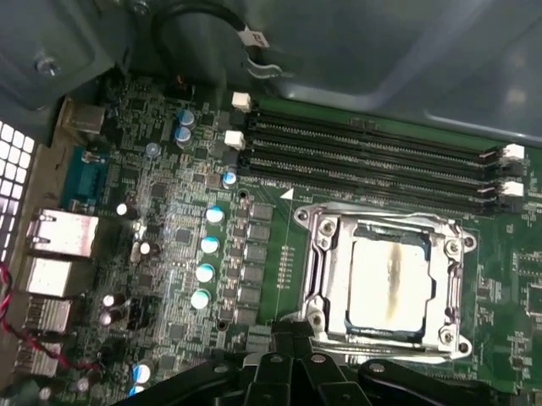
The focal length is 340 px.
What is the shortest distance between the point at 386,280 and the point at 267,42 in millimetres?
128

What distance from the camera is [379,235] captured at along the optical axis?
0.576 feet

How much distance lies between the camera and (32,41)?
0.322 ft

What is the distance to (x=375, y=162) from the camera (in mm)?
186

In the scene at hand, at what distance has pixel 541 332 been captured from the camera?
0.603 feet

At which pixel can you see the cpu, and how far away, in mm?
(389, 282), 170 mm

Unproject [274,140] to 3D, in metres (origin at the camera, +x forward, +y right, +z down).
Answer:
(0.180, 0.002, -0.036)

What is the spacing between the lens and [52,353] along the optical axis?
127mm

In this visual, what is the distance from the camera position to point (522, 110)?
0.17 metres

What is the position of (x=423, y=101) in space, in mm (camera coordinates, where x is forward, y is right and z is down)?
(172, 79, -55)

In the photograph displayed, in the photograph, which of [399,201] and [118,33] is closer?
[118,33]

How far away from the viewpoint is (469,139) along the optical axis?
7.62 inches

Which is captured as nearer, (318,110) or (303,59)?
(303,59)

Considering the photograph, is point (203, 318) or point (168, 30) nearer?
point (168, 30)

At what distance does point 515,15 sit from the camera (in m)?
0.11

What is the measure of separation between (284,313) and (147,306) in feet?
0.22

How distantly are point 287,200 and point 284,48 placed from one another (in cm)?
7.4

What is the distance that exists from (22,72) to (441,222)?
19.6 cm
